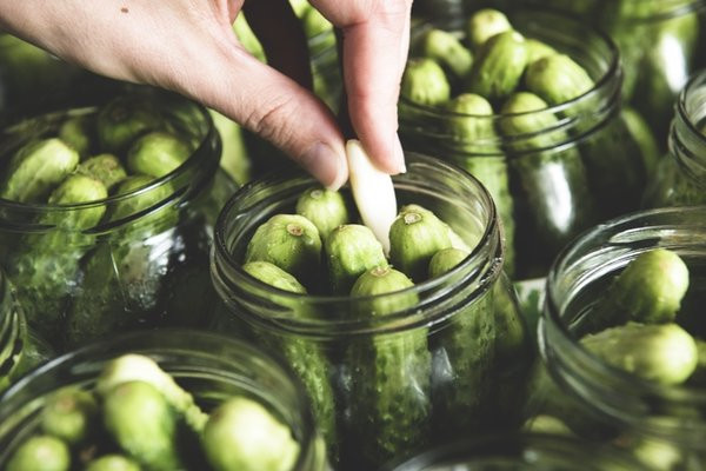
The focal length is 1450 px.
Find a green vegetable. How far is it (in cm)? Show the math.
Pixel: (301, 351)
Endpoints: (266, 261), (337, 457)
Size in the image = sqrt((337 - 266)^2 + (457 - 261)^2) = 208 px
Real size ≈ 6.3 cm
Depth = focal length * real size / size in the image = 1450 * 6.3 / 208 = 43.9 cm
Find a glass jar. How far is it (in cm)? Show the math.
Pixel: (547, 157)
Endpoints: (526, 310), (561, 15)
Size in the image = sqrt((561 - 526)^2 + (310 - 15)^2) = 297 px
Real size ≈ 10.9 cm
Depth = focal length * real size / size in the image = 1450 * 10.9 / 297 = 53.2 cm
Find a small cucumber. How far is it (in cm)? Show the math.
Pixel: (646, 351)
Endpoints: (581, 339), (697, 359)
Size in the image = sqrt((697 - 581)^2 + (359 - 339)^2) = 118 px
Real size ≈ 3.2 cm
Depth = focal length * real size / size in the image = 1450 * 3.2 / 118 = 39.3 cm
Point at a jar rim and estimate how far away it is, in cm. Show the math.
Pixel: (391, 319)
Endpoints: (212, 263), (501, 256)
Size in the image = sqrt((501 - 212)^2 + (263 - 256)^2) = 289 px
Real size ≈ 8.8 cm
Depth = focal length * real size / size in the image = 1450 * 8.8 / 289 = 44.2 cm
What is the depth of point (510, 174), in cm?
52.8
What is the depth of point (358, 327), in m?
0.428
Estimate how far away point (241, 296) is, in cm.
44.3
